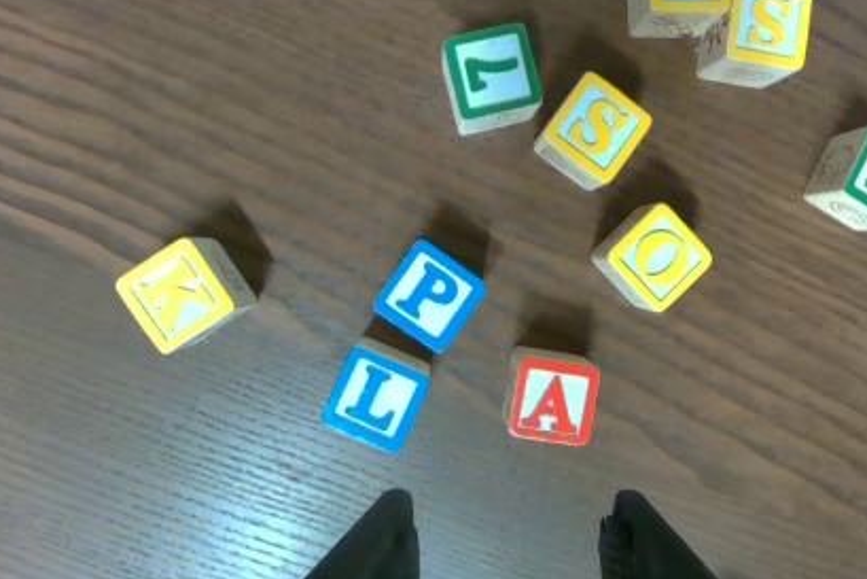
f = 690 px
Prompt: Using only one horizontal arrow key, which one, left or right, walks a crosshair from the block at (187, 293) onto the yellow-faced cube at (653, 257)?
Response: right

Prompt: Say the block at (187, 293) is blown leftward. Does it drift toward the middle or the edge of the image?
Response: the edge

